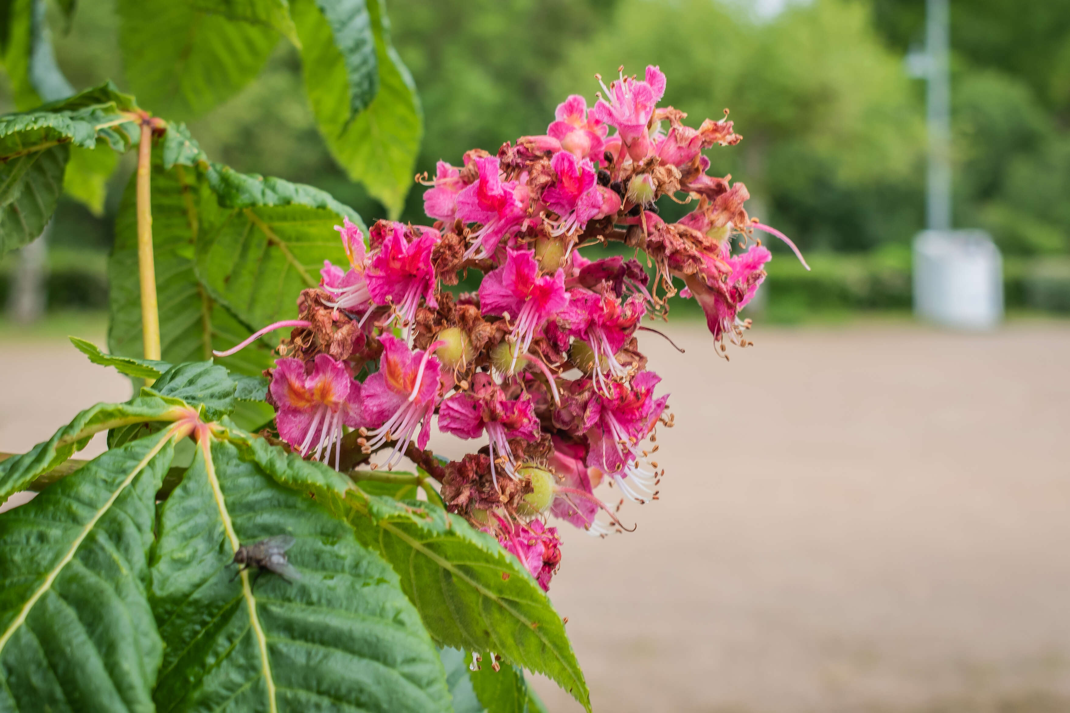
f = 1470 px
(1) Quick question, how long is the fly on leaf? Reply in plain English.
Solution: 1.0 cm, roughly.
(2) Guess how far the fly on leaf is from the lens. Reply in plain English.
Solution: It's 22.7 cm away.
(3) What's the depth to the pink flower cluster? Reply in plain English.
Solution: That's 25.2 cm.
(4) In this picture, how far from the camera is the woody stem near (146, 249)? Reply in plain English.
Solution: Maybe 29.9 cm.
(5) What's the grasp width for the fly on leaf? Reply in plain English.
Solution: Something like 0.7 cm.
